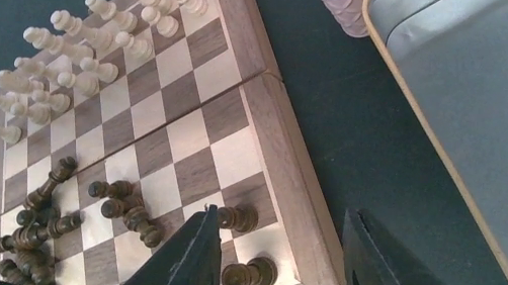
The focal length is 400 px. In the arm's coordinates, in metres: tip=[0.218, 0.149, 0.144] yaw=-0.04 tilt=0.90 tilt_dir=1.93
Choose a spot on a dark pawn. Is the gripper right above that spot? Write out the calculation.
Dark pawn: pixel (257, 275)
Spot straight below the gripper: (394, 237)
Gap right in the image ~ -0.062 m
Gap up in the image ~ -0.019 m
Image right, in the arm's axes = (cos(yaw), sin(yaw)) = (cos(-0.04), sin(-0.04)) = (0.999, -0.040)
Image up, in the arm's axes = (-sin(yaw), cos(yaw)) = (0.040, 0.999)
Move = gap right * image right + gap up * image up = -0.062 * (0.999, -0.040) + (-0.019) * (0.040, 0.999) = (-0.063, -0.017) m
Target = tip + move = (0.218, 0.149) + (-0.063, -0.017) = (0.155, 0.132) m
Distance to move = sqrt((-0.063)**2 + (-0.017)**2) = 0.065 m
Lined up (within 0.02 m)? 0.065 >= 0.02, so no
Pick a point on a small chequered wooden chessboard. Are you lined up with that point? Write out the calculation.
Small chequered wooden chessboard: pixel (194, 123)
Spot straight below the gripper: (394, 237)
Gap right in the image ~ -0.118 m
Gap up in the image ~ 0.071 m
Image right, in the arm's axes = (cos(yaw), sin(yaw)) = (cos(-0.04), sin(-0.04)) = (0.999, -0.040)
Image up, in the arm's axes = (-sin(yaw), cos(yaw)) = (0.040, 0.999)
Move = gap right * image right + gap up * image up = -0.118 * (0.999, -0.040) + 0.071 * (0.040, 0.999) = (-0.115, 0.076) m
Target = tip + move = (0.218, 0.149) + (-0.115, 0.076) = (0.103, 0.225) m
Distance to move = sqrt((-0.115)**2 + 0.076**2) = 0.138 m
Lined up (within 0.02 m)? 0.138 >= 0.02, so no
